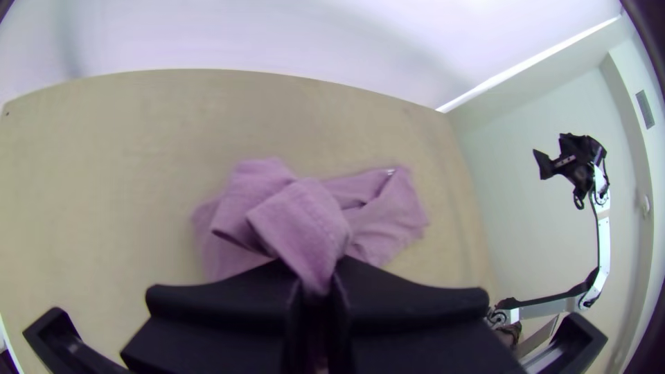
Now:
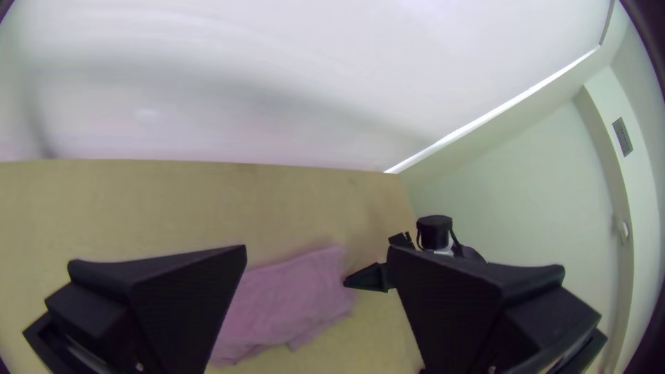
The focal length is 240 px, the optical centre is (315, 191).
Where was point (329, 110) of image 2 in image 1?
[385, 37]
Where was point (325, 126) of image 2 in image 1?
[379, 55]
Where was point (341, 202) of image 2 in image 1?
[401, 128]
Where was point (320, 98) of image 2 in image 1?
[379, 22]
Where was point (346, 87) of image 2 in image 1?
[402, 14]
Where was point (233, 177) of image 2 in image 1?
[298, 92]
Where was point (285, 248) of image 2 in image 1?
[356, 163]
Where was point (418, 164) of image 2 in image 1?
[458, 109]
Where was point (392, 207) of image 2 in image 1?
[443, 141]
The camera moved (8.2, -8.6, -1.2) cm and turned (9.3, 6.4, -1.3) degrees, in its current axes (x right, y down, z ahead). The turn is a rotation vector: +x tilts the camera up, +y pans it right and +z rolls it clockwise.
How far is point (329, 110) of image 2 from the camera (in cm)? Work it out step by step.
Match in image 1: (385, 37)
Lens distortion: too large to triangulate
Depth ≈ 53.0 cm
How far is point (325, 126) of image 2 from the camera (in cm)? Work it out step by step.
Match in image 1: (379, 55)
Lens distortion: too large to triangulate
Depth ≈ 59.2 cm
